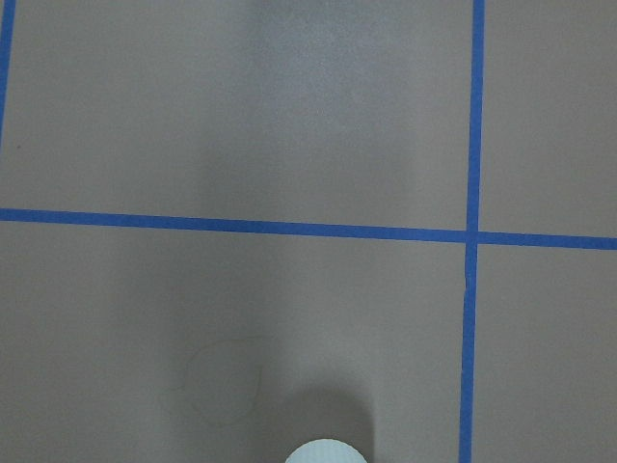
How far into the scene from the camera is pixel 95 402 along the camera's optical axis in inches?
14.19

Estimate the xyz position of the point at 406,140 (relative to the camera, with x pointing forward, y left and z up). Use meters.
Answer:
(0.374, -0.081, 0.075)

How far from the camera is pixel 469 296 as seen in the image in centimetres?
36.7

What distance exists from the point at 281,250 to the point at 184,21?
0.691 feet

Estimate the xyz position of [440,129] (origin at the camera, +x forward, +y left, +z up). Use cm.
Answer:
(37.4, -10.9, 8.4)

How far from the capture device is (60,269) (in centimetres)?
36.6

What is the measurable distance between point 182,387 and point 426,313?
208 mm

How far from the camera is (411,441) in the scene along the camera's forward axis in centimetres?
36.1

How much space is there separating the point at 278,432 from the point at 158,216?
20.1 centimetres

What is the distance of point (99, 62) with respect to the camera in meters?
0.375

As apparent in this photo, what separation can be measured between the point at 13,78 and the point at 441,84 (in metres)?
0.361

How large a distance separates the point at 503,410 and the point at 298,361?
0.172m

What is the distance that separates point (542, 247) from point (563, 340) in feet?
0.257

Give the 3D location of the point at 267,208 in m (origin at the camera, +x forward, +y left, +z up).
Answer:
(0.370, 0.035, 0.018)

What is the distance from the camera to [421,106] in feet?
1.231

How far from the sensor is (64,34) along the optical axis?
0.376 m

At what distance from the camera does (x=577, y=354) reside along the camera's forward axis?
0.365 m

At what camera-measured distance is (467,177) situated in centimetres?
37.2
